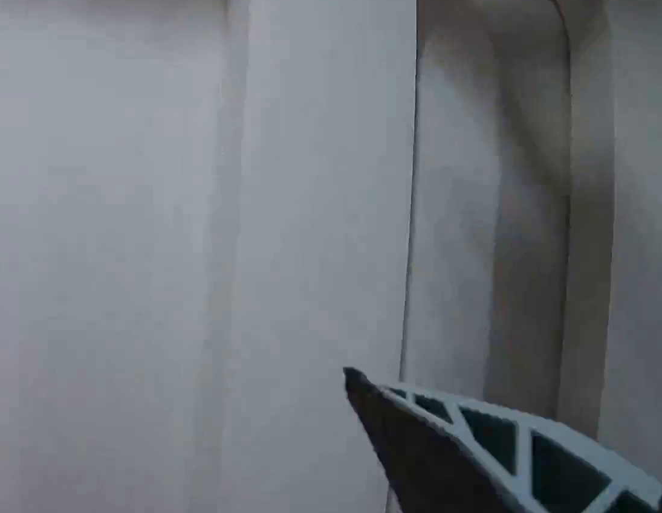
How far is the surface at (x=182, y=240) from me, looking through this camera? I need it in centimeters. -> 157.5 centimeters.
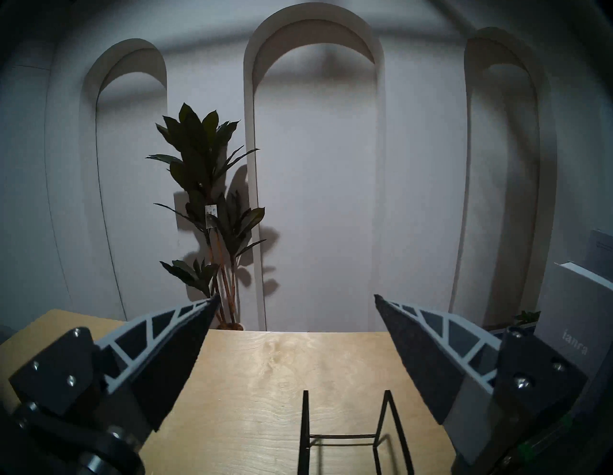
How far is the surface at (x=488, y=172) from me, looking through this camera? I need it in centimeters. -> 143.7 centimeters.
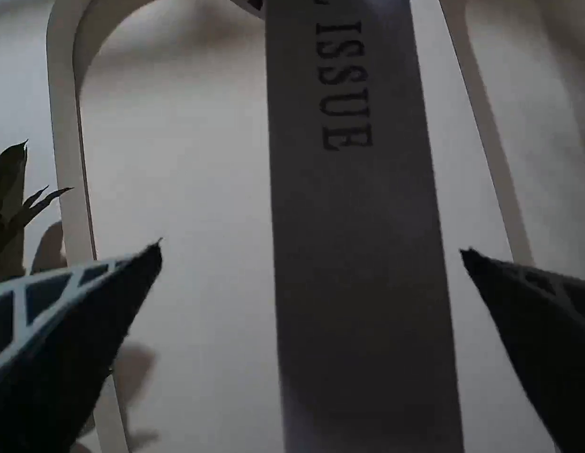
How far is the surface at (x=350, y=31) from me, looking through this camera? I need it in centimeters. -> 11.4 centimeters.
